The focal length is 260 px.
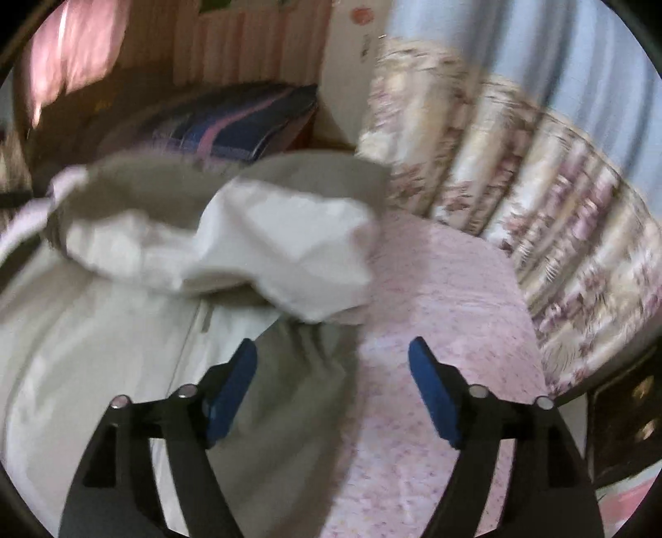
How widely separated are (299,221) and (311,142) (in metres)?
2.44

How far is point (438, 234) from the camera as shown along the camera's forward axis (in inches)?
12.75

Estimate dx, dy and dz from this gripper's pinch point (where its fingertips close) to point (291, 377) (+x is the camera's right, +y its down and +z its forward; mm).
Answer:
(-27, 32, 24)

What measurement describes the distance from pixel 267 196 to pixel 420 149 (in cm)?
20.4

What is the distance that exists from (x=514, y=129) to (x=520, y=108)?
33 millimetres

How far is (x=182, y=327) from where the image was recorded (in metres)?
0.17

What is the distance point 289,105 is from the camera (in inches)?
57.27

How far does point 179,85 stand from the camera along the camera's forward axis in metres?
2.21

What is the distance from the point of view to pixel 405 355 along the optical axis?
0.20 m

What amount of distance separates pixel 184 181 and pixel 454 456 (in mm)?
406

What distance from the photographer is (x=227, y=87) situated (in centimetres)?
186.9

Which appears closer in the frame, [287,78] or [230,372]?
[230,372]

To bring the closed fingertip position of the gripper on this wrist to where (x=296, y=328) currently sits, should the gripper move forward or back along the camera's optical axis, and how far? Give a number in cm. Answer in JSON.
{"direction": "forward", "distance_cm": 5.4}

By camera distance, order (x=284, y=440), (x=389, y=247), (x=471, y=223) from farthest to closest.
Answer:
(x=471, y=223) > (x=389, y=247) > (x=284, y=440)

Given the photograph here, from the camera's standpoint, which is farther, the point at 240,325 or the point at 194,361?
the point at 240,325

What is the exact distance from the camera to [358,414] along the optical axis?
0.16m

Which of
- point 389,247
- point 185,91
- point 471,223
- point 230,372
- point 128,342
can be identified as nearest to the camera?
point 230,372

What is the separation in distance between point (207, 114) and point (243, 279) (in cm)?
152.5

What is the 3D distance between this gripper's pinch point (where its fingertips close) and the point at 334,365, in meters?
0.04

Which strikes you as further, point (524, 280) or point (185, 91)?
point (185, 91)

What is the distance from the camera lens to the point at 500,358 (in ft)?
0.68

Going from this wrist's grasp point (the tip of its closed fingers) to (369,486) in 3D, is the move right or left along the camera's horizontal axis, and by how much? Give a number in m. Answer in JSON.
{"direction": "right", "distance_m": 0.025}

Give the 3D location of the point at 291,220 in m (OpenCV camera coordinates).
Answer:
(-0.029, -0.038, 0.183)

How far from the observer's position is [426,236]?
316 millimetres

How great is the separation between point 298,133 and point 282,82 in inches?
55.92

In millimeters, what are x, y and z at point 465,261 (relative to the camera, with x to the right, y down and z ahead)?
(173, -13, 298)

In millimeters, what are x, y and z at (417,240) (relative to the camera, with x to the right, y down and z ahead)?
(108, -39, 306)
